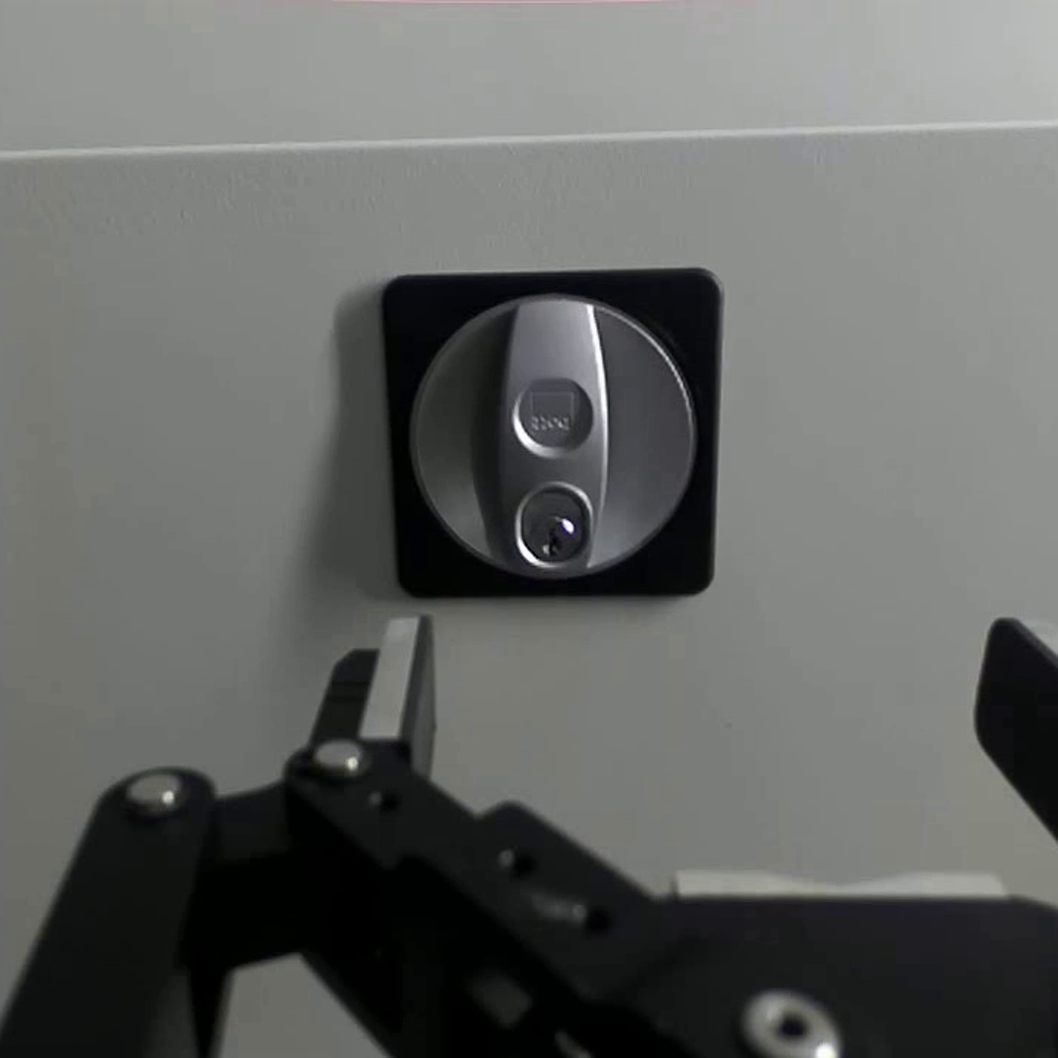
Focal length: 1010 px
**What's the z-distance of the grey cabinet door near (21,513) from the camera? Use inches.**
The camera is 11.8in from the grey cabinet door near (21,513).

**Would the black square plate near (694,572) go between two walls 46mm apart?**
no

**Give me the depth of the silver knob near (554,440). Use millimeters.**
Its depth is about 273mm.

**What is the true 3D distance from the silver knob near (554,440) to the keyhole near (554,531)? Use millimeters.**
Roughly 25mm in a straight line.

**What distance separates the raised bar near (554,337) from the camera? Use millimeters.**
Around 271mm.

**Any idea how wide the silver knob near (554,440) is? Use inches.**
Close to 3.1in.

